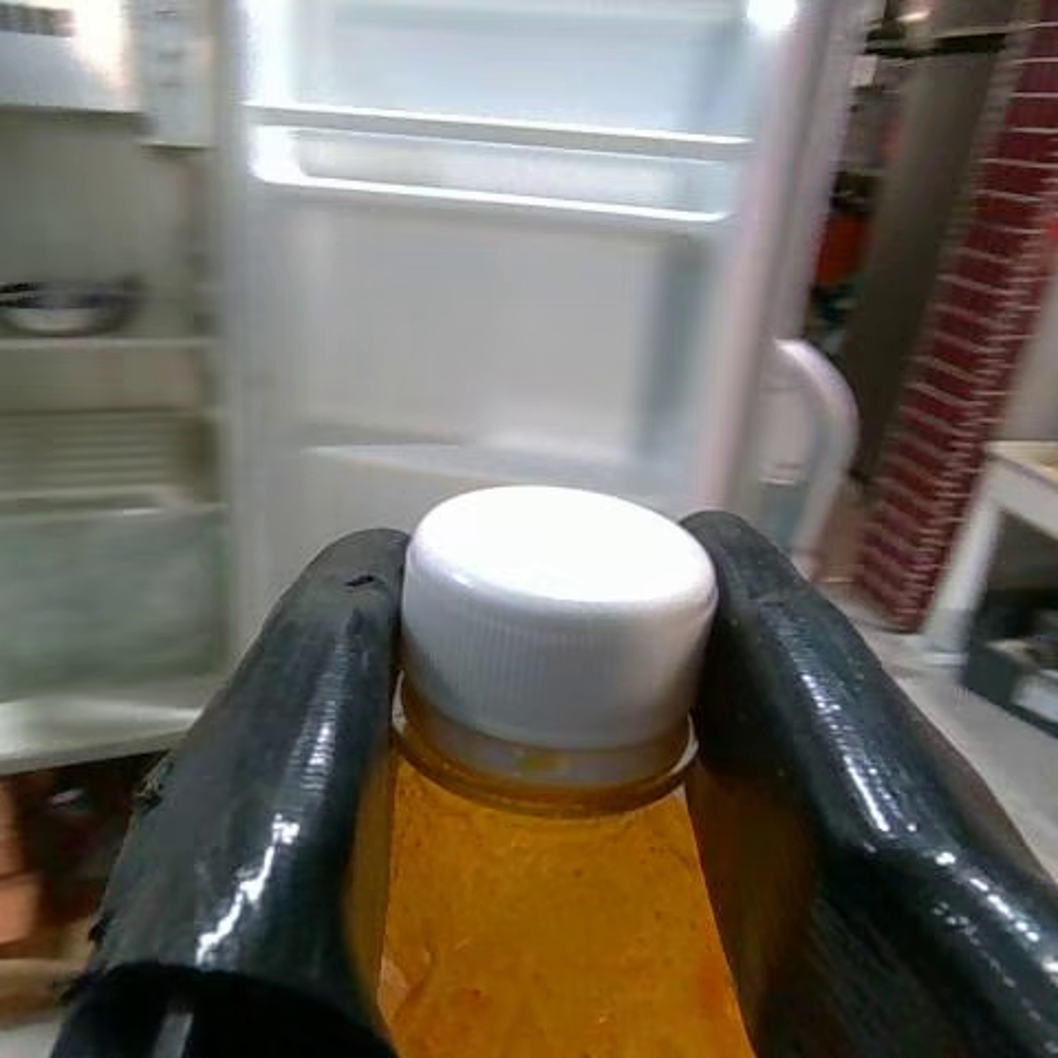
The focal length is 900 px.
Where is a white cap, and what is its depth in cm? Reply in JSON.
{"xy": [556, 605], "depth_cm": 7.3}
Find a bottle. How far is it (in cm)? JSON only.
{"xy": [552, 931], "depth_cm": 8.7}
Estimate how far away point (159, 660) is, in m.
1.008
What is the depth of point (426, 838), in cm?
8.4
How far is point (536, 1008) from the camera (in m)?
0.090
